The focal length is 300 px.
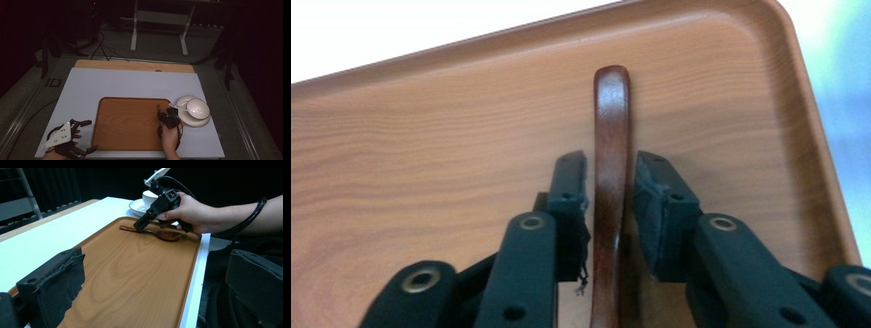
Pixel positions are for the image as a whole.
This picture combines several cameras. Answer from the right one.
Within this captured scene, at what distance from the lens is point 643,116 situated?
127mm

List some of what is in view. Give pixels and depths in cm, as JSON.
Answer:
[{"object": "handle", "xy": [610, 109], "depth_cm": 12.8}]

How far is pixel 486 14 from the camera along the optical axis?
19.6 cm

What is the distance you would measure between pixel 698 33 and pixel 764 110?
0.048 meters

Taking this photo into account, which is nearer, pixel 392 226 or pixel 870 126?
pixel 870 126

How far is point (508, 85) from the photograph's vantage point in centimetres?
16.1

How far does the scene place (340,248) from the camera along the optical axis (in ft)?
0.514

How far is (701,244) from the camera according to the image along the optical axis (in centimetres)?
6.6

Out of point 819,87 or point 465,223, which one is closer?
point 819,87

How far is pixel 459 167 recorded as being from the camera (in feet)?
0.493

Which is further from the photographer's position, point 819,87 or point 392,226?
point 392,226

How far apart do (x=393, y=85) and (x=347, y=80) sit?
0.044 meters

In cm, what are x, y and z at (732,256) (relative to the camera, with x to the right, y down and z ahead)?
(3.0, 1.8, 5.8)

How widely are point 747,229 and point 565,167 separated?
0.052m

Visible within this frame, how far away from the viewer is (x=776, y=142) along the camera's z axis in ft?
0.346

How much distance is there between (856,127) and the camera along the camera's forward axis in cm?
10.0

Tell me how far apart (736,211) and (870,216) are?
0.037m

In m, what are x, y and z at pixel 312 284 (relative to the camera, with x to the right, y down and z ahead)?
(-0.139, 0.063, 0.153)
